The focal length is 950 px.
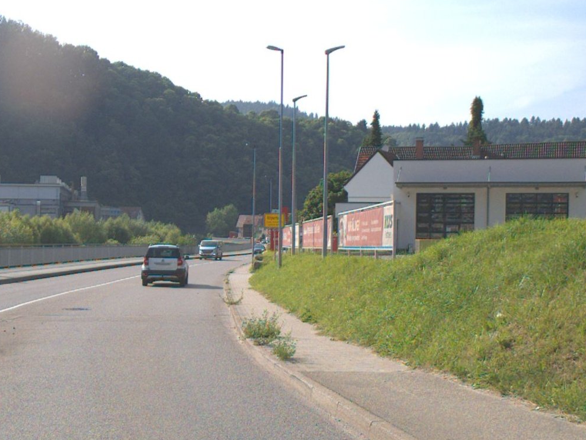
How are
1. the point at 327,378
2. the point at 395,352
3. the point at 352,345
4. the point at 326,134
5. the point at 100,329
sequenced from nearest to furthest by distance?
the point at 327,378, the point at 395,352, the point at 352,345, the point at 100,329, the point at 326,134

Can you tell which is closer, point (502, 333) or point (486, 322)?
point (502, 333)

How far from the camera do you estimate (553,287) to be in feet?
38.0

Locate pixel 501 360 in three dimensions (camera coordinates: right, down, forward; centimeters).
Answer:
(217, 140, 1015)

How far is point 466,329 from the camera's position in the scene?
39.5ft

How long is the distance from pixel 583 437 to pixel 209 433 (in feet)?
9.69

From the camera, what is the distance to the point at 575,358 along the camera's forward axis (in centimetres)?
935

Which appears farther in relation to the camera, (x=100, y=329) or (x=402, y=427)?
(x=100, y=329)

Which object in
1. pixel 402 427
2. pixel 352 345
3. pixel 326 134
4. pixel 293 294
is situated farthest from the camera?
pixel 326 134

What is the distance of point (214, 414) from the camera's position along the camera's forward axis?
891cm

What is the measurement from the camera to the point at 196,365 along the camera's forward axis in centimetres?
1283

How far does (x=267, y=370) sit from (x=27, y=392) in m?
3.22

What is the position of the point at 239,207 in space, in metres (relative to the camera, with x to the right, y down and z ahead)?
(-2.43, -0.55, 43.21)

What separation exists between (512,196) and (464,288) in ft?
179

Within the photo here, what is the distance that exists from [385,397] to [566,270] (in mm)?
3759

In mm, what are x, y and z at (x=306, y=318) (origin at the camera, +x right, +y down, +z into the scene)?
(263, 1866, 18907)

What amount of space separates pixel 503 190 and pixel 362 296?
165 ft

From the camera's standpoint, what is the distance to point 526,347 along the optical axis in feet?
33.4

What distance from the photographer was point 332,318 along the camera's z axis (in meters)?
17.0

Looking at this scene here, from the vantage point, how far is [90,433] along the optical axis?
7.91m

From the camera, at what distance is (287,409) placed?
9291 mm

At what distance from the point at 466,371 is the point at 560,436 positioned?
9.65ft

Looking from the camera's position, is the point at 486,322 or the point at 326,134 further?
the point at 326,134
